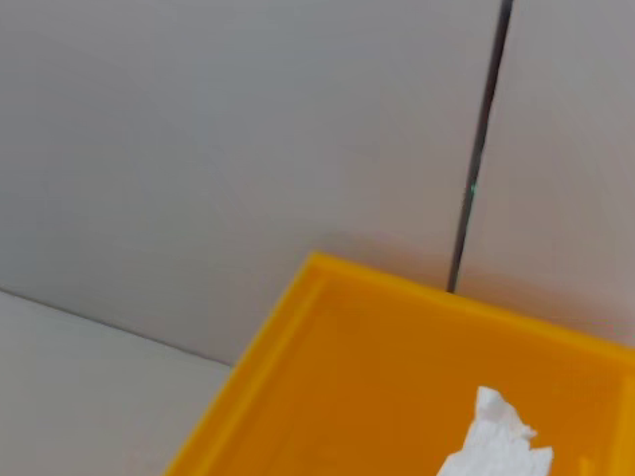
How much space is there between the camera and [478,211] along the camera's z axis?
0.321 meters

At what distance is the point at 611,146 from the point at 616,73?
2.8 centimetres

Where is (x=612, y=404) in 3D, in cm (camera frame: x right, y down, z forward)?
(11.0, 6.2, 30.9)

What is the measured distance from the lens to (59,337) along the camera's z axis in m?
0.456

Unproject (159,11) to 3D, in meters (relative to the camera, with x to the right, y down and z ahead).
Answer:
(-0.062, -0.089, 0.317)

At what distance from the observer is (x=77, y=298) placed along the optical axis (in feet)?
1.502

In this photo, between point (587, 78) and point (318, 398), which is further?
point (318, 398)

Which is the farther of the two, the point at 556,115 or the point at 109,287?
the point at 109,287

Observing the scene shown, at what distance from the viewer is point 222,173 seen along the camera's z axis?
356 mm

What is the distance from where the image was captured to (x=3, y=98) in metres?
0.382

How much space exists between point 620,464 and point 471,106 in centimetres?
13.2

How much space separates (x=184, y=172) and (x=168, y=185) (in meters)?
0.014

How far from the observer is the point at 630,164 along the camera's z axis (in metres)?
0.286

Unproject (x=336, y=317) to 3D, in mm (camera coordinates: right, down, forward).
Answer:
(8, 34, 346)

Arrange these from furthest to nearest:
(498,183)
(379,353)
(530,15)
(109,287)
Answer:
(109,287)
(379,353)
(498,183)
(530,15)

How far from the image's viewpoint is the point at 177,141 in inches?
13.94

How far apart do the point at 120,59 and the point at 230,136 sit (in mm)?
56

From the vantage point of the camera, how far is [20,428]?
0.409 meters

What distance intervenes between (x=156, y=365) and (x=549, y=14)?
0.919ft

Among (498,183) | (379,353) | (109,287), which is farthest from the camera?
(109,287)

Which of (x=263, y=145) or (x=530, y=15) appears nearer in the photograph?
(x=530, y=15)

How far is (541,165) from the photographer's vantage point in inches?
11.77

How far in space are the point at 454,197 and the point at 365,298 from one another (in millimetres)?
55
